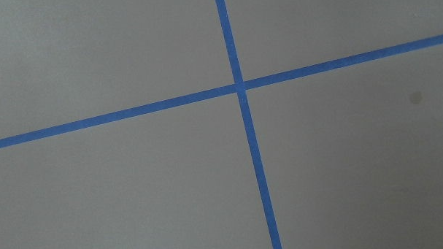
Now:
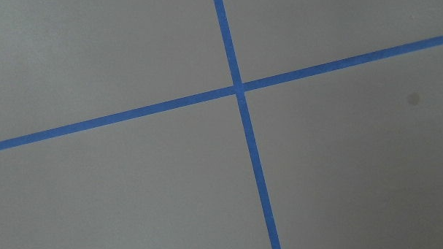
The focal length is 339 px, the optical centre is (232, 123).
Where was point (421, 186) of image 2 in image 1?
[423, 185]
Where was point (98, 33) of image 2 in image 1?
[98, 30]
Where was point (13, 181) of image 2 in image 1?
[12, 179]
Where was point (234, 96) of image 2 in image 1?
[235, 94]
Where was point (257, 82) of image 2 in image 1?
[258, 81]
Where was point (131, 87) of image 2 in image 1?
[131, 85]
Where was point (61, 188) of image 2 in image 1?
[61, 186]
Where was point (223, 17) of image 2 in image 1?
[224, 14]
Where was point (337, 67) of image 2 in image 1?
[339, 66]
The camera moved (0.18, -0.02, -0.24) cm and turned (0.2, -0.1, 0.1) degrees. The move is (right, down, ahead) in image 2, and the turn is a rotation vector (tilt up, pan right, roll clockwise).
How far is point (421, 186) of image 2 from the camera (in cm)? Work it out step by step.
In image 1: (423, 185)
Lens distortion: small
Without the rotation = (423, 185) rotated by (-0.2, 0.1, -0.1) degrees = (424, 186)
Disparity in x = 424 - 421 = 3 px, too small to triangulate
Depth ≈ 38.4 cm
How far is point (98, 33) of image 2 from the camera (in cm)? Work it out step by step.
In image 1: (98, 30)
Lens distortion: small
Without the rotation = (98, 30) rotated by (-0.2, 0.1, -0.1) degrees = (99, 32)
Disparity in x = 99 - 98 = 1 px, too small to triangulate
Depth ≈ 40.3 cm
